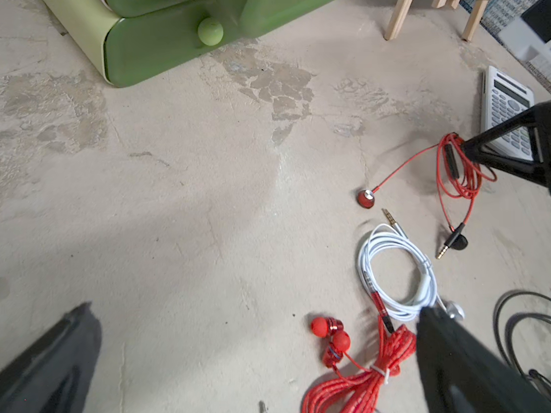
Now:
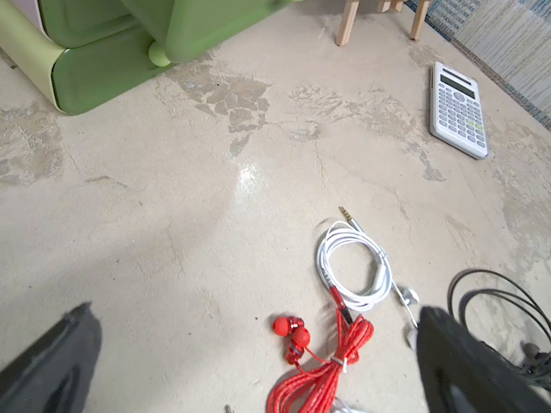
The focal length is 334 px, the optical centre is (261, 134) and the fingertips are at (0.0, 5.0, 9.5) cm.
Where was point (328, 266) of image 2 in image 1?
[370, 269]
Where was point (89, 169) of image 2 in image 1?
[132, 144]
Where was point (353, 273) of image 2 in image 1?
[395, 280]
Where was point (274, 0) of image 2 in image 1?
out of view
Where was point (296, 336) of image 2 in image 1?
[335, 339]
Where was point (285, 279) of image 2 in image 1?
[324, 278]
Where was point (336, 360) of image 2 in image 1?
[377, 369]
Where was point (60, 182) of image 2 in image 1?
[104, 153]
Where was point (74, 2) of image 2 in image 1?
out of view
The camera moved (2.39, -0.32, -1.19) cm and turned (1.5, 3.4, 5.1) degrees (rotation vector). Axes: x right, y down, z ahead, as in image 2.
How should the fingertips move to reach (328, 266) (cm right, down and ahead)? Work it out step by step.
Same point in image 1: (370, 269)
Lens distortion: small
With the camera's turn undone = (370, 269) rotated by (-1.5, -3.4, -5.1) degrees = (361, 267)
Disparity in x = 361 - 328 = 33 px
Pixels from centre = 361 - 261 = 100 px
Depth = (focal length * move right - pixels from centre * move ahead) / disparity = (334 * 2.39 - 100 * (-1.19)) / 33 = (798.26 - (-119)) / 33 = 917.26 / 33 = 27.8 cm
Right of the camera: about 5.6 cm
Down from the camera: about 10.3 cm
From the fingertips = (right, down, depth) - fingertips = (5.6, 10.3, 27.8) - (0.0, 5.0, 9.5) = (5.6, 5.3, 18.3) cm
Between the fingers? no
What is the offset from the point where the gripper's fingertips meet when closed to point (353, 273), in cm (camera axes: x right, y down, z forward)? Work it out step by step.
Same point in image 1: (395, 280)
Lens distortion: small
With the camera's turn undone = (395, 280) rotated by (-1.5, -3.4, -5.1) degrees = (386, 276)
Disparity in x = 386 - 353 = 33 px
Pixels from centre = 386 - 261 = 125 px
Depth = (focal length * move right - pixels from centre * move ahead) / disparity = (334 * 2.39 - 125 * (-1.19)) / 33 = (798.26 - (-148.75)) / 33 = 947.01 / 33 = 28.7 cm
Right of the camera: about 8.0 cm
Down from the camera: about 11.2 cm
From the fingertips = (right, down, depth) - fingertips = (8.0, 11.2, 28.7) - (0.0, 5.0, 9.5) = (8.0, 6.2, 19.2) cm
Between the fingers? no
